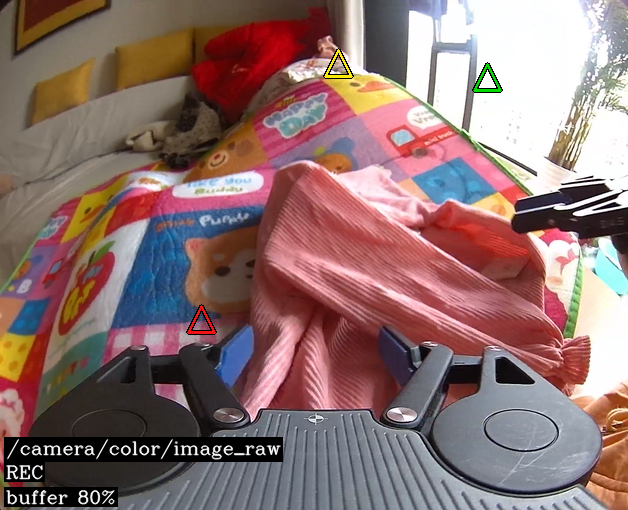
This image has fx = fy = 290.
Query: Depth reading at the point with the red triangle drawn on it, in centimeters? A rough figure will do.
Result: 23
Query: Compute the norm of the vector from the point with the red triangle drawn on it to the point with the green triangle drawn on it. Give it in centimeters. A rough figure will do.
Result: 308
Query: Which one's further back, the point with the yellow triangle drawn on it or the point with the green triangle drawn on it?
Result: point with the green triangle drawn on it
